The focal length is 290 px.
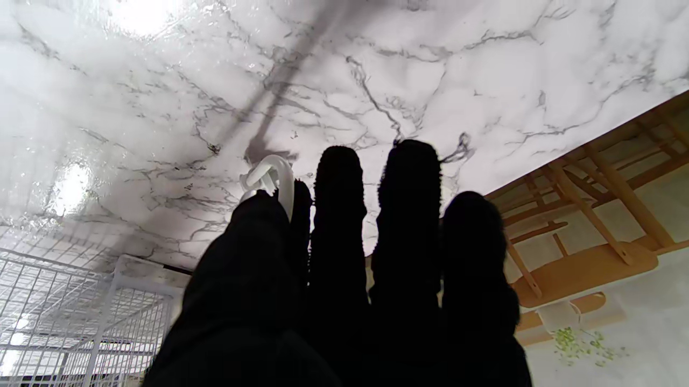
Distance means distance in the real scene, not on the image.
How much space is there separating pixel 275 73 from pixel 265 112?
0.032 metres

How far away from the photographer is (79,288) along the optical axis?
385 millimetres

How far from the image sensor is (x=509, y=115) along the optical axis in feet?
0.844

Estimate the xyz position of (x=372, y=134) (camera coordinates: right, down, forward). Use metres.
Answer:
(0.029, -0.061, 0.249)

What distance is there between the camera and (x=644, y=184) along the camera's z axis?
0.439 m

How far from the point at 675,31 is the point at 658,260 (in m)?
0.305

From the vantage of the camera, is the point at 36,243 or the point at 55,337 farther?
the point at 55,337

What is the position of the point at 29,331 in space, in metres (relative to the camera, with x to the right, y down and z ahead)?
(-0.504, 0.205, 0.469)

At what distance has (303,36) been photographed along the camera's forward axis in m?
0.176

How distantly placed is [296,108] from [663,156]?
0.584 m

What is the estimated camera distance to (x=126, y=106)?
193 millimetres

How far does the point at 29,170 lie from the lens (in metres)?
0.221

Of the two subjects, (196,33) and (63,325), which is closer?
(196,33)

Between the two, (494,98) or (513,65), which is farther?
(494,98)

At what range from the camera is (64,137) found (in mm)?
204

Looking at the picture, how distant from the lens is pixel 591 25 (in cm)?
19.9

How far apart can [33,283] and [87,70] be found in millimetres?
345

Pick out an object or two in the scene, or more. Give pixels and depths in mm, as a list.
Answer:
- drawer [65,301]: 408 mm
